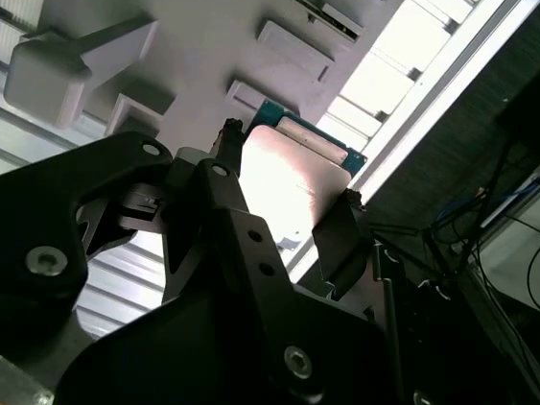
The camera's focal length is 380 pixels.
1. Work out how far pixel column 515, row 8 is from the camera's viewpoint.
26.9 cm
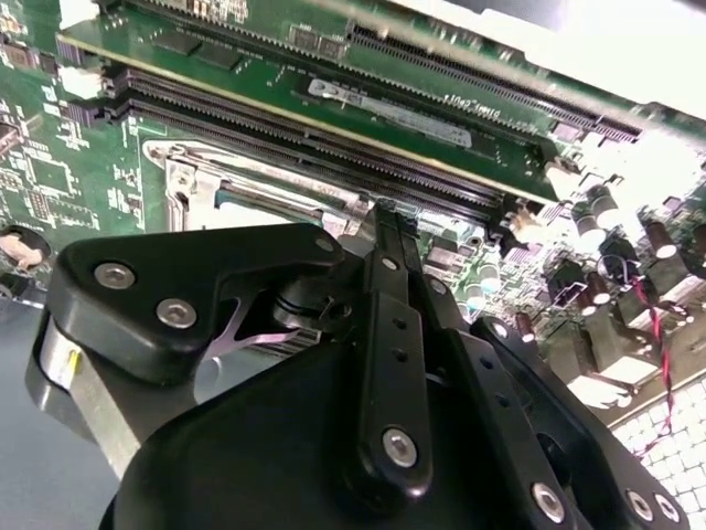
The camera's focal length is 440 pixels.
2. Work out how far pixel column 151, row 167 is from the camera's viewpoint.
16.8 cm
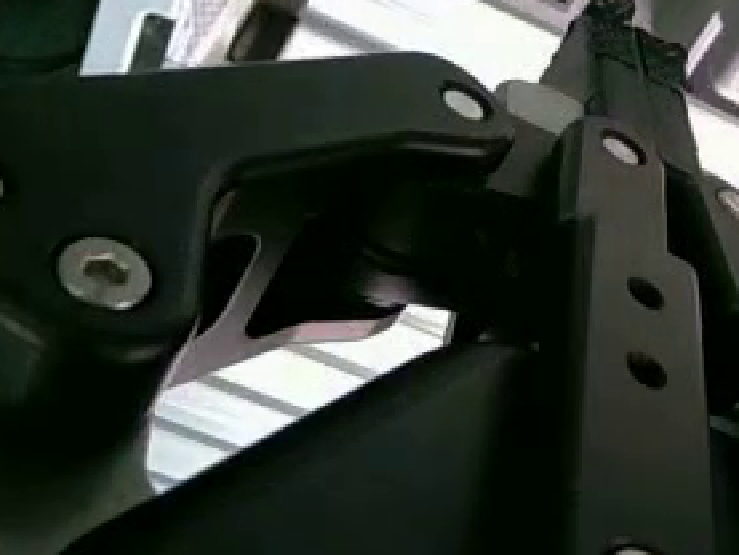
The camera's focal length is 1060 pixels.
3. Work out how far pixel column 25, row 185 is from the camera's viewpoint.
8.1 cm
